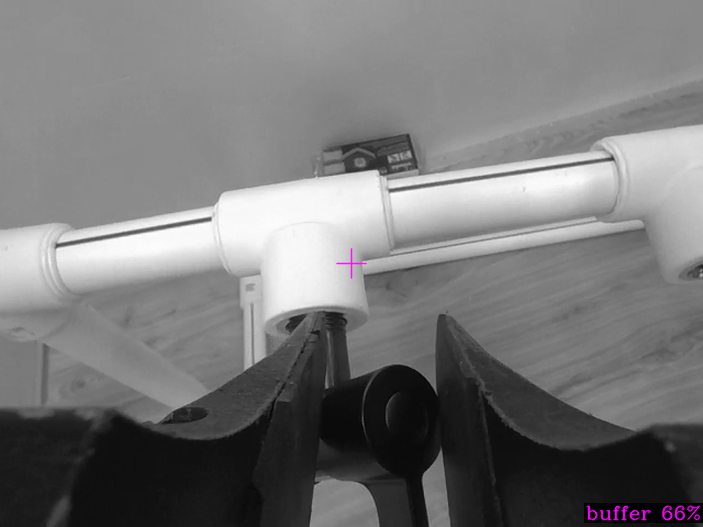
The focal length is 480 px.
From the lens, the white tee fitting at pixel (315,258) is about 16.4 cm away.
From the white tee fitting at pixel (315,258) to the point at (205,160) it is 48.0 cm.
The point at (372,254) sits 17.7 cm from the camera.
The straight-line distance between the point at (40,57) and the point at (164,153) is 14.9 cm.
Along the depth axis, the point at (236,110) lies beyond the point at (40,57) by 10.0 cm.
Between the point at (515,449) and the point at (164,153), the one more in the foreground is the point at (515,449).
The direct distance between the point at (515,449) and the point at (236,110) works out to 55.0 cm.
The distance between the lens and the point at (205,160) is 59.7 cm.
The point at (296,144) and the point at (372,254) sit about 46.7 cm from each other.
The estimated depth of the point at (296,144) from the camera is 61.3 cm.
